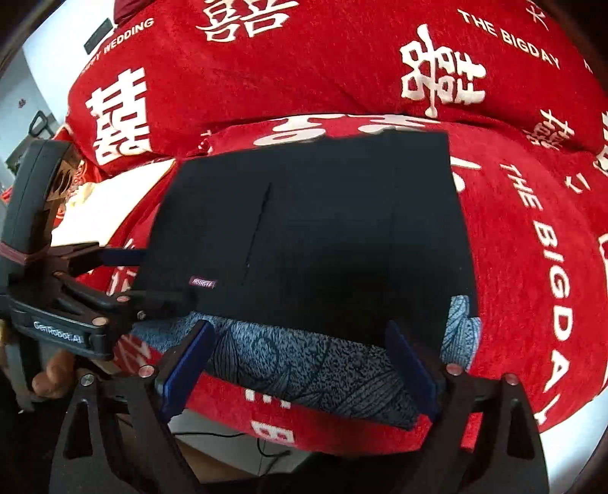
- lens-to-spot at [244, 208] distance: 17.2 centimeters
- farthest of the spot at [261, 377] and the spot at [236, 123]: the spot at [236, 123]
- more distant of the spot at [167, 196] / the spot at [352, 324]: the spot at [167, 196]
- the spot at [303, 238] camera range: 14.4 centimeters
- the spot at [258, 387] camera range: 12.4 centimeters
